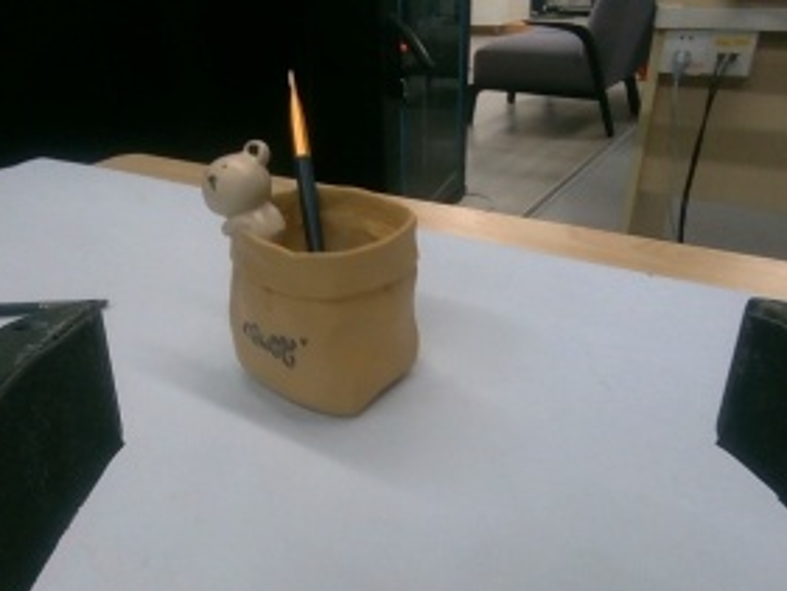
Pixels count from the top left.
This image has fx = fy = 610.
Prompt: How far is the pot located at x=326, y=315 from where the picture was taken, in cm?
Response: about 23.3 cm

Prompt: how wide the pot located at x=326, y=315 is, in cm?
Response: about 7.8 cm

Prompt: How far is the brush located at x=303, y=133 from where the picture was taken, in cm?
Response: about 27.7 cm

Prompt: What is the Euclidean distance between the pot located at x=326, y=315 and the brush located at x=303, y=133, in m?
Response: about 0.096 m

